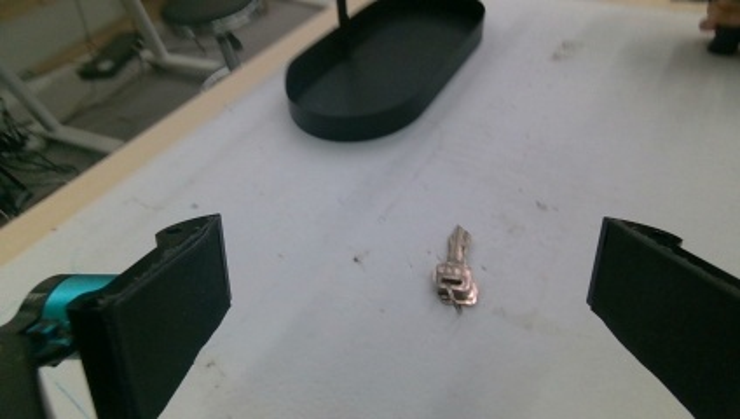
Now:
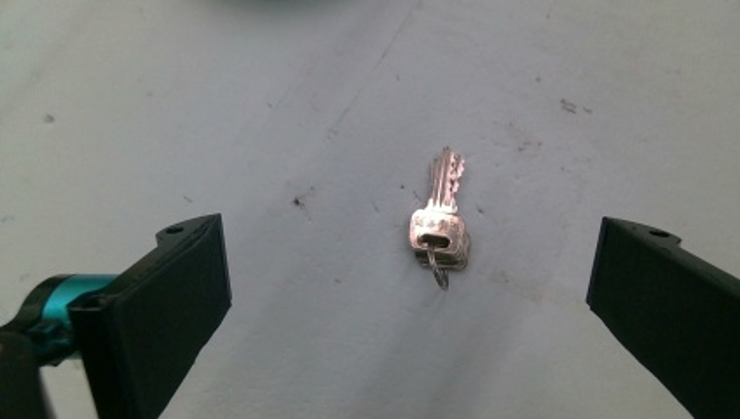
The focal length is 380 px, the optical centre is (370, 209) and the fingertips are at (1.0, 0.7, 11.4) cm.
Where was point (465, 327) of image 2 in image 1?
[475, 345]
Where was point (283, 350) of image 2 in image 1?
[339, 357]
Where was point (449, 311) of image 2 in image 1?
[463, 333]
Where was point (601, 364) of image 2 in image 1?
[581, 374]
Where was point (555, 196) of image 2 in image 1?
[537, 260]
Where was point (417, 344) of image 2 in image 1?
[440, 356]
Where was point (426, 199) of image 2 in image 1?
[445, 259]
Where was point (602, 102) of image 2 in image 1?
[565, 204]
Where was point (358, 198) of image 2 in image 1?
[398, 258]
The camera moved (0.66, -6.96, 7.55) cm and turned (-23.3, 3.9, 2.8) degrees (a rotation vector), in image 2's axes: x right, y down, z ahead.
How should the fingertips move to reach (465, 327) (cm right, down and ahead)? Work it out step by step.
Same point in image 1: (475, 345)
Lens distortion: small
With the camera's turn undone = (475, 345) rotated by (23.3, -3.9, -2.8) degrees = (445, 180)
Shift in y = 180 - 327 = -147 px
Pixels from centre = 180 - 209 = -29 px
Depth = (focal length * move down - pixels from centre * move ahead) / shift = (380 * (-6.96) - (-29) * 7.55) / (-147) = (-2644.8 - (-218.95)) / (-147) = -2425.85 / (-147) = 16.5 cm
Right of the camera = (x - centre x) * depth / focal length = (465 - 370) * 16.5 / 380 = 4.1 cm
Down from the camera = (y - centre y) * depth / focal length = (327 - 209) * 16.5 / 380 = 5.1 cm
From the fingertips = (right, down, depth) - fingertips = (4.1, 5.1, 16.5) - (1.0, 0.7, 11.4) = (3.1, 4.4, 5.1) cm
If I closed now, would that point be between the fingertips? no
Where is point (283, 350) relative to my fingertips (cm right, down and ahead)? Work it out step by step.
Same point in image 1: (339, 357)
Lens distortion: small
With the camera's turn undone = (339, 357) rotated by (23.3, -3.9, -2.8) degrees = (319, 198)
Shift in y = 198 - 350 = -152 px
Pixels from centre = 198 - 209 = -11 px
Depth = (focal length * move down - pixels from centre * move ahead) / shift = (380 * (-6.96) - (-11) * 7.55) / (-152) = (-2644.8 - (-83.05)) / (-152) = -2561.75 / (-152) = 16.9 cm
Right of the camera = (x - centre x) * depth / focal length = (283 - 370) * 16.9 / 380 = -3.9 cm
Down from the camera = (y - centre y) * depth / focal length = (350 - 209) * 16.9 / 380 = 6.3 cm
From the fingertips = (right, down, depth) - fingertips = (-3.9, 6.3, 16.9) - (1.0, 0.7, 11.4) = (-4.9, 5.6, 5.5) cm
If I closed now, would that point be between the fingertips? no
